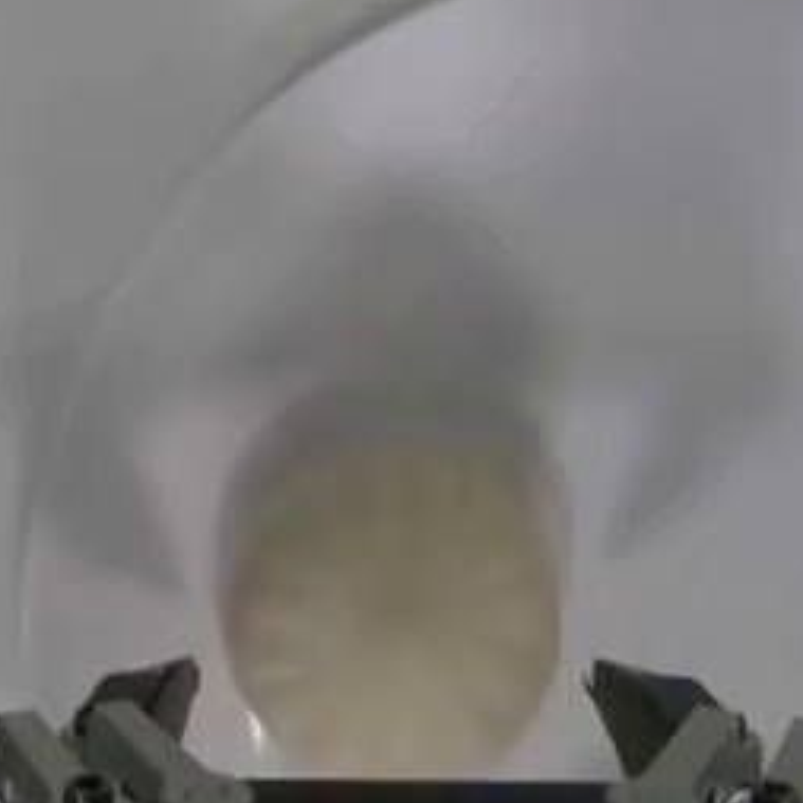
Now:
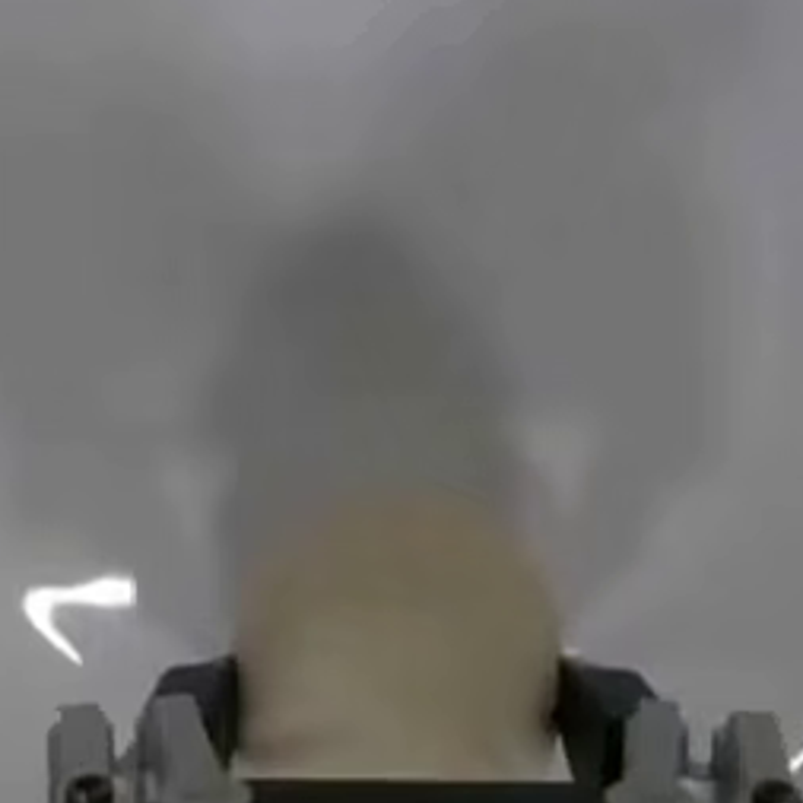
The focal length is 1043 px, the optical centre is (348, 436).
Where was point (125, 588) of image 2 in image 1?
out of view
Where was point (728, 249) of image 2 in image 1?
out of view
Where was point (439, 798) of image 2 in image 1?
on the gripper
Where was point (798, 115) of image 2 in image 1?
out of view
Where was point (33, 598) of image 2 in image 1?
out of view
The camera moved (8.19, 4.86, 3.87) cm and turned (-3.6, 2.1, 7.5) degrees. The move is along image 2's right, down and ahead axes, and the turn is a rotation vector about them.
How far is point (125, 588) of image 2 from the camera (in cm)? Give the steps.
In image 1: out of view, so can't triangulate
Estimated depth ≈ 23.7 cm
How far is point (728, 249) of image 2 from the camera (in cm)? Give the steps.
In image 1: out of view, so can't triangulate
Estimated depth ≈ 24.6 cm
